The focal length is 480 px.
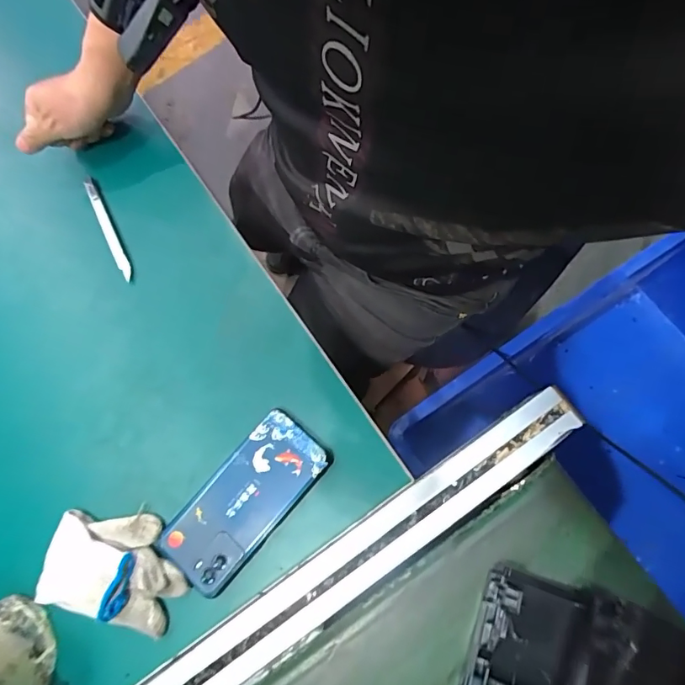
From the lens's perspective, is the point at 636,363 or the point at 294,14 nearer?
the point at 294,14

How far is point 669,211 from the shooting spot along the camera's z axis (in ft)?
0.671

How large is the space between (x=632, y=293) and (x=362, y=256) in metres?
0.668

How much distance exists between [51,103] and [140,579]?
477 millimetres

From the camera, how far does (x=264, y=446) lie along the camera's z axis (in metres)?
0.445

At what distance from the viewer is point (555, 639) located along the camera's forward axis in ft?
1.090

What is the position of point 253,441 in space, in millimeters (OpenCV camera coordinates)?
(-84, 93, 449)

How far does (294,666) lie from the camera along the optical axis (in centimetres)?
37.2

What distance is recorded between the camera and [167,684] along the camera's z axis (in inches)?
14.84

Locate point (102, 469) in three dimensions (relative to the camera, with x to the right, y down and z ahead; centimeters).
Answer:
(-23.5, 12.5, 46.4)

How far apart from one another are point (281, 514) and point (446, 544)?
5.80 inches

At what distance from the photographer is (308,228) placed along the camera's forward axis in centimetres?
56.3

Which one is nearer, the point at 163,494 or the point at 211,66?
the point at 163,494

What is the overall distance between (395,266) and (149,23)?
312 millimetres

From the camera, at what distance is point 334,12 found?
0.210m

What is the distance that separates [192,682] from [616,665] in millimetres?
307

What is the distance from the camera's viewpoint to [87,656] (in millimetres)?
425

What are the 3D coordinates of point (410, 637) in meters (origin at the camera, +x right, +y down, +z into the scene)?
(0.053, 0.232, 0.374)

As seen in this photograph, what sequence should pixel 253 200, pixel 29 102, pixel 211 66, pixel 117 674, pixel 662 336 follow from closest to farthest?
pixel 117 674
pixel 29 102
pixel 253 200
pixel 662 336
pixel 211 66

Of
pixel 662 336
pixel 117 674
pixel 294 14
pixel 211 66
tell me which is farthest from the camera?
pixel 211 66

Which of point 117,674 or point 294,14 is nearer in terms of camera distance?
point 294,14

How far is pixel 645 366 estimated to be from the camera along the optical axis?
0.874m
